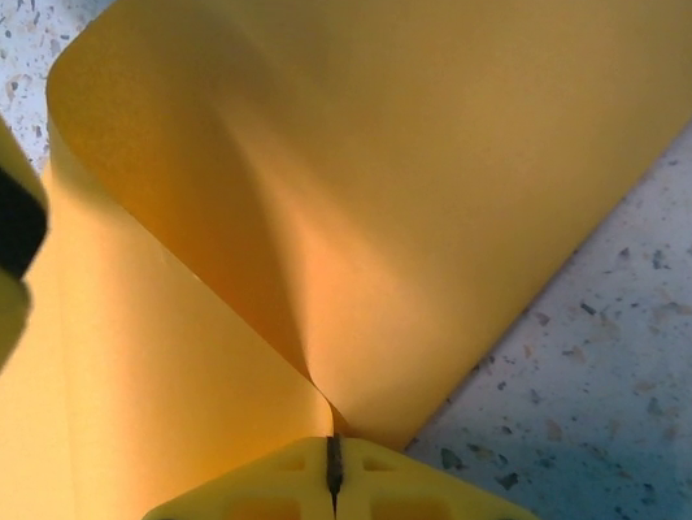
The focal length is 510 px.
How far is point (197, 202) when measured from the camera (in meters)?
0.094

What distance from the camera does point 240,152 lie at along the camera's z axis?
9.2cm

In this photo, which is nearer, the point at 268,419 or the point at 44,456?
the point at 268,419

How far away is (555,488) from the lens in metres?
0.084

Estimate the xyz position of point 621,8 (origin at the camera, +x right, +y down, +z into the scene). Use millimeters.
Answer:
(42, -38, 79)

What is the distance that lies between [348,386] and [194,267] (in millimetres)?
36

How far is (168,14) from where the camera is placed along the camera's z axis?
0.095 meters

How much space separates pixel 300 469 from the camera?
0.077 meters

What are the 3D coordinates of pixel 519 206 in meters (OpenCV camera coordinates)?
(0.028, -0.009, 0.083)

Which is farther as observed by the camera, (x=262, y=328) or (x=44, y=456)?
(x=44, y=456)

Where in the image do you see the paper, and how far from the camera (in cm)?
[431, 155], 8.6 cm

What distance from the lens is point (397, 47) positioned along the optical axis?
8.7 centimetres

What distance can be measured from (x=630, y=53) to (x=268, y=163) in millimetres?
60

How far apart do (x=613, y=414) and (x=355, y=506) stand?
0.045 meters

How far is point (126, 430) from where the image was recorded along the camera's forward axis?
0.096 m

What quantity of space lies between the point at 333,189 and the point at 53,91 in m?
0.056

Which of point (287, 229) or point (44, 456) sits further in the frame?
point (44, 456)

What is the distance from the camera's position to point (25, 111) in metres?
0.115
